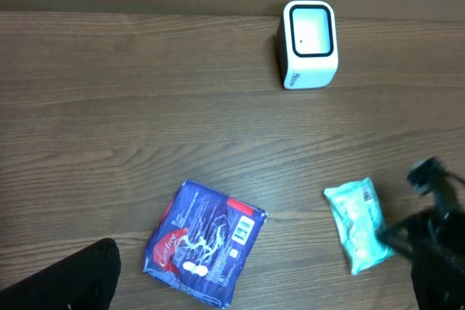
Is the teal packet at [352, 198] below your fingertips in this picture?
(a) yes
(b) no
(b)
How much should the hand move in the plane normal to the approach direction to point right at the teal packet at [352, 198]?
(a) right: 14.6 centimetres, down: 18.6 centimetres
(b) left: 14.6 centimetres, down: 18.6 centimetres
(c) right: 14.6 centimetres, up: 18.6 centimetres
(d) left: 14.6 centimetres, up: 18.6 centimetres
(a)
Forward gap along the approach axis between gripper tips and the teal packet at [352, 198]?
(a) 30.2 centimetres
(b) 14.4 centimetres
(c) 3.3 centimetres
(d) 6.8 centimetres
(a)
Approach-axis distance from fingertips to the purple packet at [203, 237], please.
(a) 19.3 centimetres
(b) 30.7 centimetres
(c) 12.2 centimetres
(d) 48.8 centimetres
(a)
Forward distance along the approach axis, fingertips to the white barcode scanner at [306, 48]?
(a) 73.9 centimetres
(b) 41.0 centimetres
(b)
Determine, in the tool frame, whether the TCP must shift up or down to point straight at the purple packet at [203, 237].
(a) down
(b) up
(a)
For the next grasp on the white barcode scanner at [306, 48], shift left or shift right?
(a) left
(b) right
(b)
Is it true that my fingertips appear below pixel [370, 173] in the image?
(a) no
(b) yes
(b)
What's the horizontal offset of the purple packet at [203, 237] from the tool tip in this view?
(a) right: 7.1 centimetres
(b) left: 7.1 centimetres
(b)
